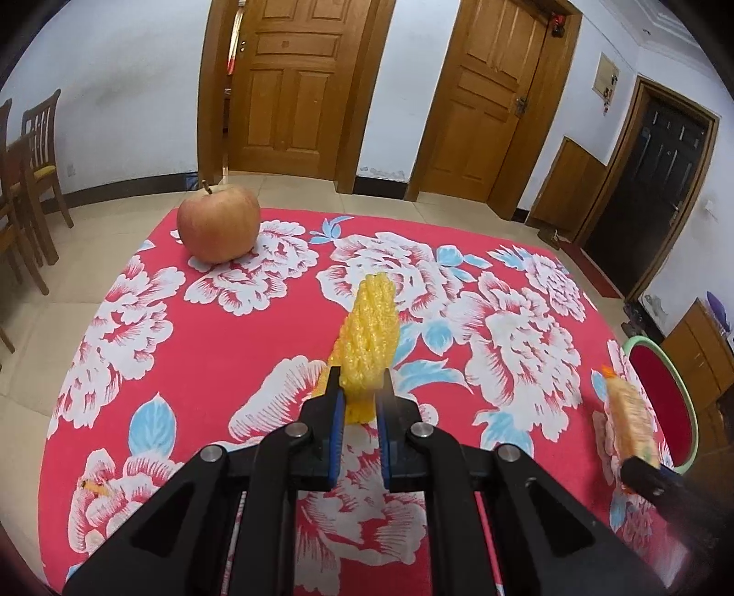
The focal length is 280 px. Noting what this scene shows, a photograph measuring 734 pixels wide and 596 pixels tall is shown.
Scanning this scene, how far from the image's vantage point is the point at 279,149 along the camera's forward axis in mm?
1632

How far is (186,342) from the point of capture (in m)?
0.155

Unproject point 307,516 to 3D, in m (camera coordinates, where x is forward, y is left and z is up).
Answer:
(0.102, 0.026, -0.099)

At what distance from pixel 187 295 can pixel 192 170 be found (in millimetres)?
1685

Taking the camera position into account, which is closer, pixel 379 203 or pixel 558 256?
pixel 379 203

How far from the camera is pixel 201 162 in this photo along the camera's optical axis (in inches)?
52.49

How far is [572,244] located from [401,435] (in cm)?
299.4

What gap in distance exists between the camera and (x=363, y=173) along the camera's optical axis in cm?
162.9

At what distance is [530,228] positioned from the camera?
6.809 ft

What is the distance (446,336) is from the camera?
20.4cm

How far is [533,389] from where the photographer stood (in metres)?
0.180

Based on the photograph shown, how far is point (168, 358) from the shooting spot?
0.470ft

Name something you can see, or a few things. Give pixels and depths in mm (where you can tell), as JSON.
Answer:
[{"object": "apple", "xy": [218, 223], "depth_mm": 180}, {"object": "yellow foam fruit net", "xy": [367, 339]}]

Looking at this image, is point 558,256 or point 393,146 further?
point 558,256

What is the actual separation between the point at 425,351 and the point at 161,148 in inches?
73.45

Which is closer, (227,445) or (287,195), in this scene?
(227,445)

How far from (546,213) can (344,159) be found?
179.6 centimetres

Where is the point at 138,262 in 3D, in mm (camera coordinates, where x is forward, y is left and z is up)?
(196, 206, 38)
